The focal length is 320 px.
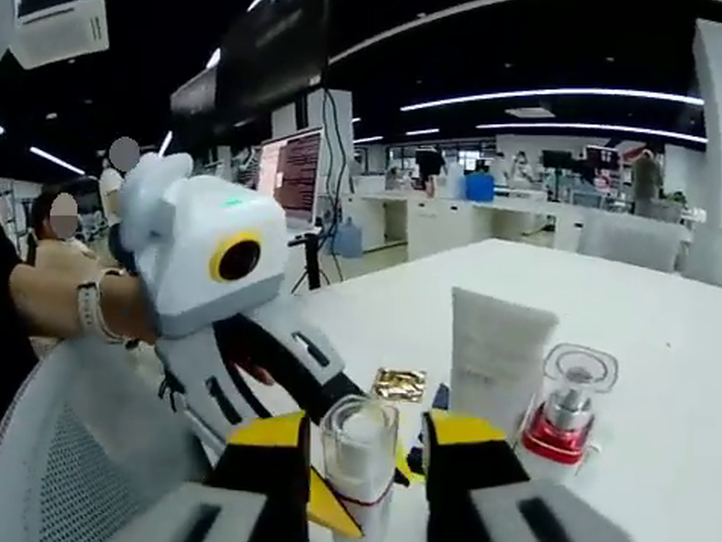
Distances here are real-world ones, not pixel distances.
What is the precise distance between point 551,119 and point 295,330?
5.927 m

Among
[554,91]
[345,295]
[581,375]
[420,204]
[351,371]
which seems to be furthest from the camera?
[554,91]

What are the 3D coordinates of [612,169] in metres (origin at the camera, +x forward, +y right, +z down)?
(3.411, 3.646, -1.488)

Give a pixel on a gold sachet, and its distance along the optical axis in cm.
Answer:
[399,383], 38.0 cm

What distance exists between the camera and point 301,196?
731mm

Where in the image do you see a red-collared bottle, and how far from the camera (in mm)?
(565, 412), 119 mm

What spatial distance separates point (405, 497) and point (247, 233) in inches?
9.45

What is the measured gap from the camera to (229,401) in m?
0.129

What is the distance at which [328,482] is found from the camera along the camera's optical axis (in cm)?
11.7

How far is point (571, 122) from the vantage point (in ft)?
13.343

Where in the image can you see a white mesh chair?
(61,507)

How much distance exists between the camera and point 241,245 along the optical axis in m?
0.129

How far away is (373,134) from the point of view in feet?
18.170

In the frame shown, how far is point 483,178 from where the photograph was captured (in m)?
2.781

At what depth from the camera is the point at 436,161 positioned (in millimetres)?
4150

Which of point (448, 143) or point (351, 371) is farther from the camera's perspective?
point (448, 143)

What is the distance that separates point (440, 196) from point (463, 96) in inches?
107.14

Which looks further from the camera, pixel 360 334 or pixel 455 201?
pixel 455 201

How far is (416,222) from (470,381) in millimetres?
3095

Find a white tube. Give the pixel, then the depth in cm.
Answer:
(498, 356), 14.8 cm

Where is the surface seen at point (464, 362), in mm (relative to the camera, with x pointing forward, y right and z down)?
(163, 57, 50)
